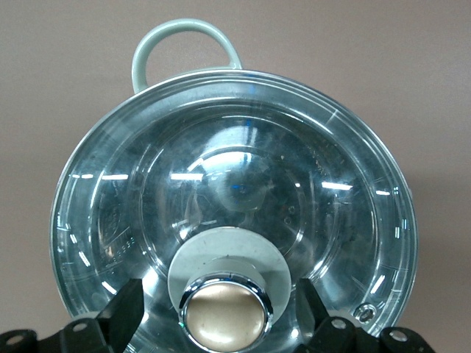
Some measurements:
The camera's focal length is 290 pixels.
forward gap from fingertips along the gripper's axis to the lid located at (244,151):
5.4 cm.
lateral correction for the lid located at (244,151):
Right.
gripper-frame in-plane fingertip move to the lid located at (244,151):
1.5 cm right and 7.9 cm up.
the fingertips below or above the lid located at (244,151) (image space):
Below.
